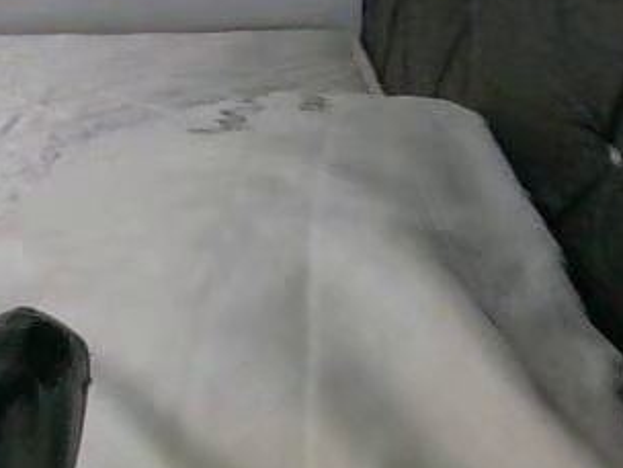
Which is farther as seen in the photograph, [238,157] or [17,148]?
[17,148]

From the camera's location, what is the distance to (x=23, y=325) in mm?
93

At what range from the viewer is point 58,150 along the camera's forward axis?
88.1cm

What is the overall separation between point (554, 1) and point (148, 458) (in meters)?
0.330

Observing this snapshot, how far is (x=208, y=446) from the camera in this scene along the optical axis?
0.227 m

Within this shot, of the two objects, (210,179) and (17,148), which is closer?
(210,179)

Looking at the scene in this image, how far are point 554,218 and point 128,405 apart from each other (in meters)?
0.273

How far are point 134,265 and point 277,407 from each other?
0.341 ft

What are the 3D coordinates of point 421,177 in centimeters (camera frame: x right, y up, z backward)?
(5.0, 2.6, -39.3)

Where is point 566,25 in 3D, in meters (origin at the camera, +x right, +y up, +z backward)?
(0.126, 0.102, -0.429)

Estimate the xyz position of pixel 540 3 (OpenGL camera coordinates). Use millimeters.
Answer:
(124, 124, -472)

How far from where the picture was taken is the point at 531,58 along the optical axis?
0.482 metres

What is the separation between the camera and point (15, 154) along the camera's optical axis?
34.35 inches

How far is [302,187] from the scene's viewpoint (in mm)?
377

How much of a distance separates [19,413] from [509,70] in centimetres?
48.8

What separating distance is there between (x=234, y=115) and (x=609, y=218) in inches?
8.20

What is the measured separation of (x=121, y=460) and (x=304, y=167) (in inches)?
7.79

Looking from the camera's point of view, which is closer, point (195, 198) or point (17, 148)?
point (195, 198)

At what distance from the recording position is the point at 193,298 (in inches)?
11.72

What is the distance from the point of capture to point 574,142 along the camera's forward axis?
1.364 feet

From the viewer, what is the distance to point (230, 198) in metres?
0.367
